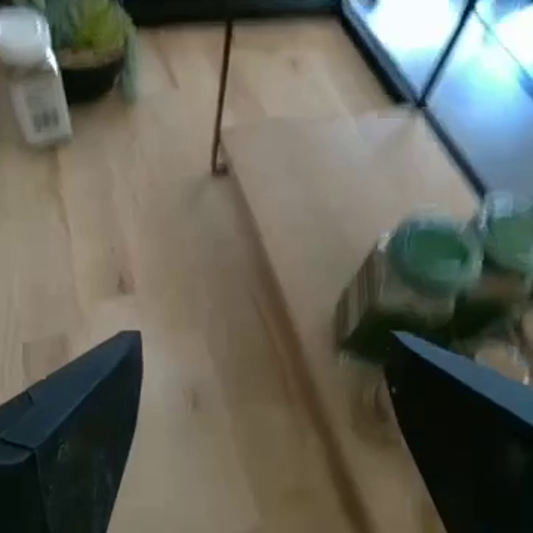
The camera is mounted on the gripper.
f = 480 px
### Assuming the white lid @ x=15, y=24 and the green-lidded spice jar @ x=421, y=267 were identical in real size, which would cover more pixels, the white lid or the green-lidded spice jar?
the green-lidded spice jar

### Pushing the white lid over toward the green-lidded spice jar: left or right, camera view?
right

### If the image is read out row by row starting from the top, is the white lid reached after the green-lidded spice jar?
no

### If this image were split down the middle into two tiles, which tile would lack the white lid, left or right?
right

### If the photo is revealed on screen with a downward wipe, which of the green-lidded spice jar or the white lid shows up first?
the white lid

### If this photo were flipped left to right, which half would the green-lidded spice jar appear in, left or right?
left

